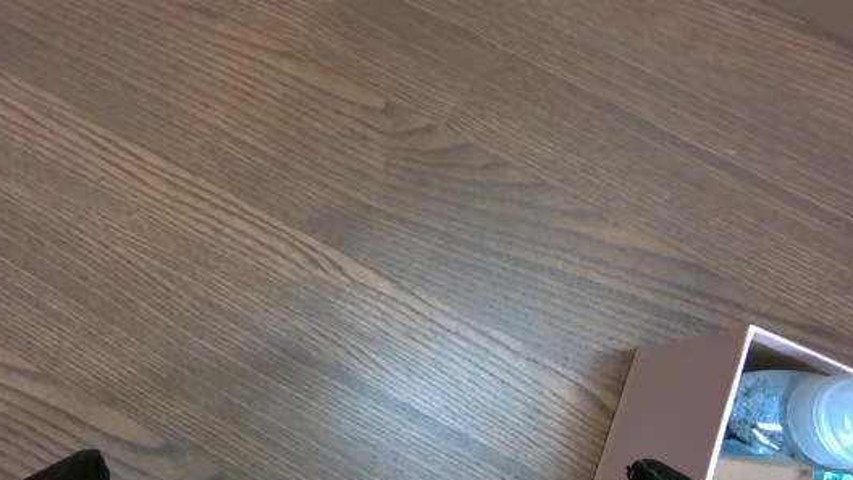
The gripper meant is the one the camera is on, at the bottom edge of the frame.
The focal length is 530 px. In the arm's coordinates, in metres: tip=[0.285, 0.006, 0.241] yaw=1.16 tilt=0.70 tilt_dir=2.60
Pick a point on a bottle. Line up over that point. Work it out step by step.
Bottle: at (806, 417)
Where the gripper would land: (328, 437)
Error right in the image ≈ 0.218 m
Error up in the image ≈ 0.012 m
Image right, in the arm's axes = (cos(yaw), sin(yaw)) = (cos(1.16), sin(1.16)) = (0.399, 0.917)
Image up, in the arm's axes = (-sin(yaw), cos(yaw)) = (-0.917, 0.399)
Move = error right × image right + error up × image up = 0.218 × (0.399, 0.917) + 0.012 × (-0.917, 0.399) = (0.076, 0.205) m
New position = tip + move = (0.285, 0.006) + (0.076, 0.205) = (0.361, 0.211) m
Length of the move = √(0.076² + 0.205²) = 0.219 m
Lined up already (within 0.02 m)? 0.219 ≥ 0.02, so no
